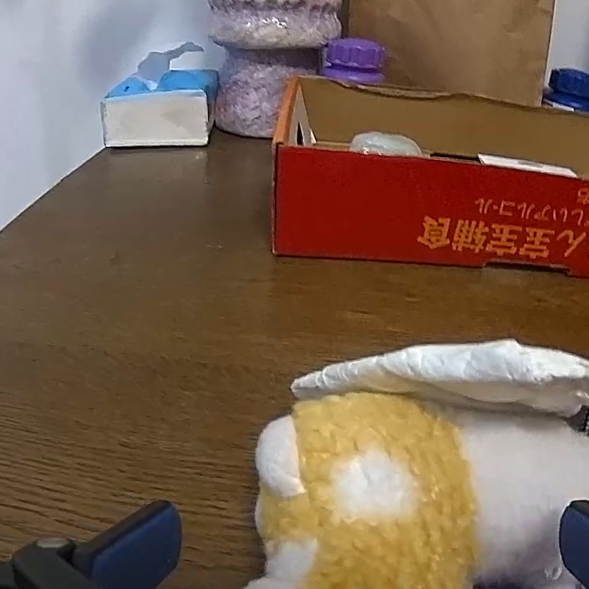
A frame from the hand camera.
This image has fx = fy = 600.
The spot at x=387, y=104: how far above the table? 5.1 cm
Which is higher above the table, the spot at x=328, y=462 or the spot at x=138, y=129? the spot at x=328, y=462
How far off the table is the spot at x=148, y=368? 0.0 cm
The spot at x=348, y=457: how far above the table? 6.3 cm
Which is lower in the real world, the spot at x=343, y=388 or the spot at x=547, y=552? the spot at x=547, y=552
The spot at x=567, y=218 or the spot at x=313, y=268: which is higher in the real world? the spot at x=567, y=218
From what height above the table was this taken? 16.8 cm
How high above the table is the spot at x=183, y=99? 4.8 cm
